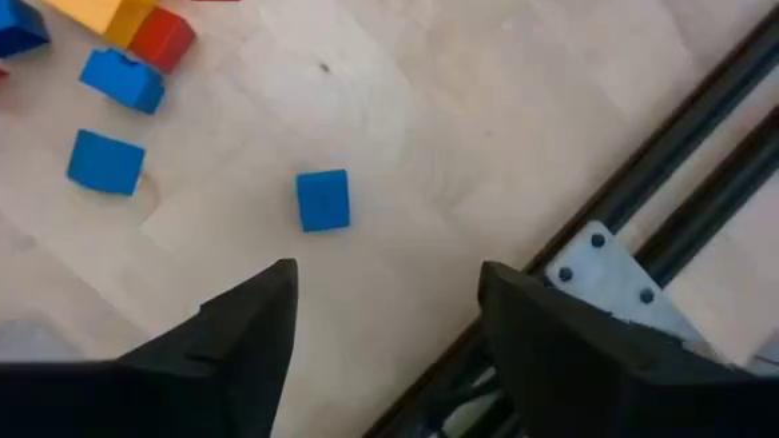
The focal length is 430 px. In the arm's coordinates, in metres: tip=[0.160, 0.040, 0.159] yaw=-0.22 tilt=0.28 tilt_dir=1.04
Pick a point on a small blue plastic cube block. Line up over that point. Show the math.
Small blue plastic cube block: at (322, 200)
Spot straight below the gripper: (346, 202)
Offset right in the picture ≈ -0.016 m
Offset up in the picture ≈ 0.001 m
Picture right, in the arm's axes = (cos(yaw), sin(yaw)) = (cos(-0.22), sin(-0.22)) = (0.976, -0.218)
Picture up, in the arm's axes = (-sin(yaw), cos(yaw)) = (0.218, 0.976)
Move = offset right · picture right + offset up · picture up = -0.016 · (0.976, -0.218) + 0.001 · (0.218, 0.976) = (-0.015, 0.004) m
New position = tip + move = (0.160, 0.040) + (-0.015, 0.004) = (0.145, 0.044) m
Distance to move = √((-0.015)² + 0.004²) = 0.016 m
Already lined up (within 0.02 m)? 0.016 < 0.02, so yes
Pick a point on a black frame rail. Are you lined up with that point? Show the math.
Black frame rail: at (672, 211)
Spot straight below the gripper: (346, 202)
Offset right in the picture ≈ 0.238 m
Offset up in the picture ≈ -0.010 m
Picture right, in the arm's axes = (cos(yaw), sin(yaw)) = (cos(-0.22), sin(-0.22)) = (0.976, -0.218)
Picture up, in the arm's axes = (-sin(yaw), cos(yaw)) = (0.218, 0.976)
Move = offset right · picture right + offset up · picture up = 0.238 · (0.976, -0.218) + (-0.010) · (0.218, 0.976) = (0.230, -0.062) m
New position = tip + move = (0.160, 0.040) + (0.230, -0.062) = (0.390, -0.022) m
Distance to move = √(0.230² + (-0.062)²) = 0.238 m
Lined up (within 0.02 m)? 0.238 ≥ 0.02, so no
